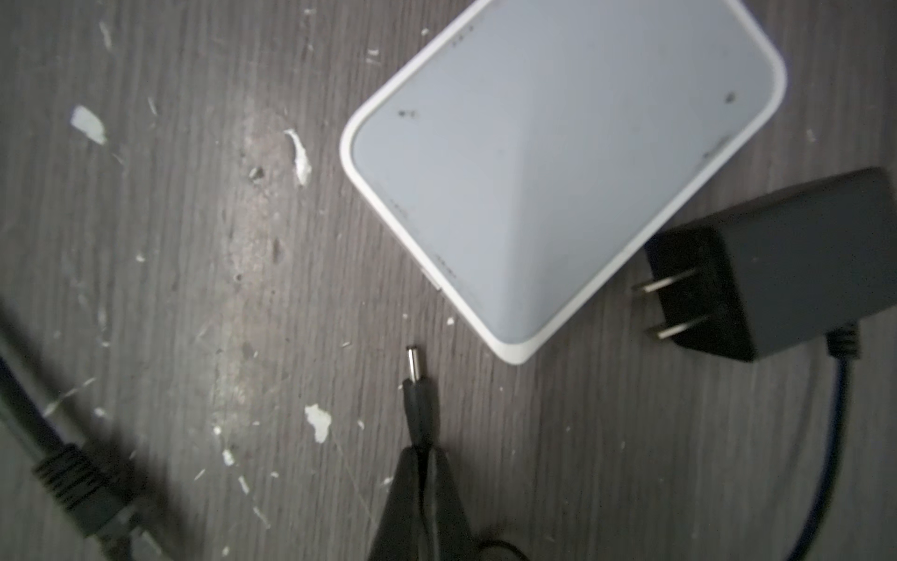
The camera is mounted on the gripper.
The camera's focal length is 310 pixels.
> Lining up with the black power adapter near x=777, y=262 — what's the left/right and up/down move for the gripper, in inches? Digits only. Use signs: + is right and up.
(3.5, 2.2)
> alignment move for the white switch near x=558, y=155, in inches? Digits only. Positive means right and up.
(1.3, 3.1)
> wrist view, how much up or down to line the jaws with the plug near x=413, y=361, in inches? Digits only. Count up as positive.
0.9
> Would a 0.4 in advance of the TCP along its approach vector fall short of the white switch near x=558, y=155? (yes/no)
yes
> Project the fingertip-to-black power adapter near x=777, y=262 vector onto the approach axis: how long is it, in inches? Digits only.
0.4
